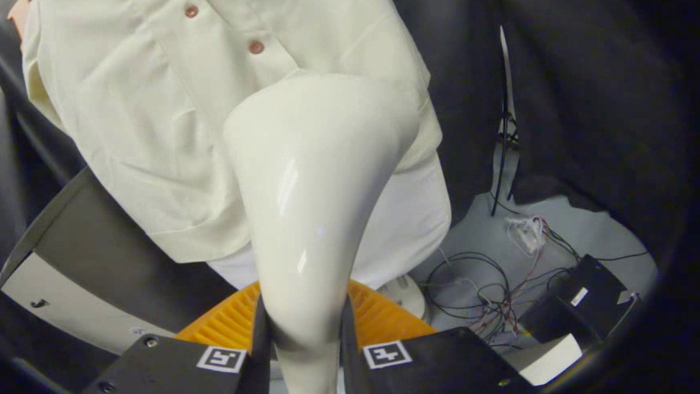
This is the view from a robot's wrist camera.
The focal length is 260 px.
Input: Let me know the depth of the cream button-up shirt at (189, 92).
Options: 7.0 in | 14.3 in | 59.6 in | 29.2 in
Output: 7.0 in
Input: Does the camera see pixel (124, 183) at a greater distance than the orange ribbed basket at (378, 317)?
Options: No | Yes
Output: Yes
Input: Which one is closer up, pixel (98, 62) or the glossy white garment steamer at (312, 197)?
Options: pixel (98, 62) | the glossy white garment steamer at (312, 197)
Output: the glossy white garment steamer at (312, 197)
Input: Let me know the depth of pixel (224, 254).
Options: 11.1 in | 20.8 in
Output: 11.1 in
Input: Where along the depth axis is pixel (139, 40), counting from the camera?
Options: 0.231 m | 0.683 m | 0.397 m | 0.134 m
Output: 0.134 m
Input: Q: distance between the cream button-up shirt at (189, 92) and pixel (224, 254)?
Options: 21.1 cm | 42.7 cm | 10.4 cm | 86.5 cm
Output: 21.1 cm
